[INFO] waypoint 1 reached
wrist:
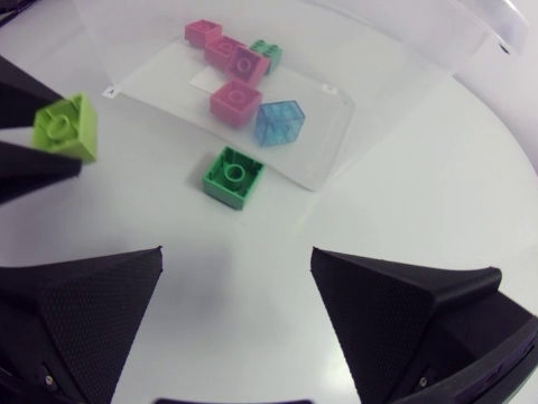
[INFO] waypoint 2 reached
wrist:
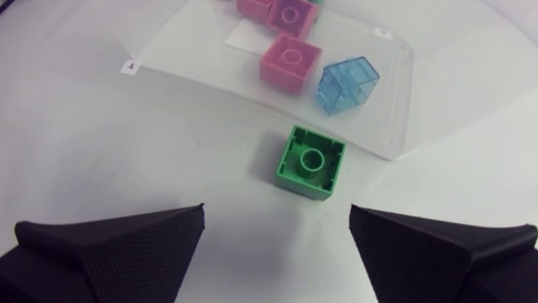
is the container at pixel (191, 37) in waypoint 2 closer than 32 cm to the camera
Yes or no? Yes.
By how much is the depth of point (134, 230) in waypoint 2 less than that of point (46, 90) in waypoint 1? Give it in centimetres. 2.3 cm.
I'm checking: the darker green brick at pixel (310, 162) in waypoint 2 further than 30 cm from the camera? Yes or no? No.
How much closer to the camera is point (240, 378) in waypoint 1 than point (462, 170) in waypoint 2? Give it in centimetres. 2.3 cm.
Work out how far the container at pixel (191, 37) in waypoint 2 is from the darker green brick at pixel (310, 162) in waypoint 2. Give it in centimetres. 14.9 cm.
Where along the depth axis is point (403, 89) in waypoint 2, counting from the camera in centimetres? 18.2 cm.
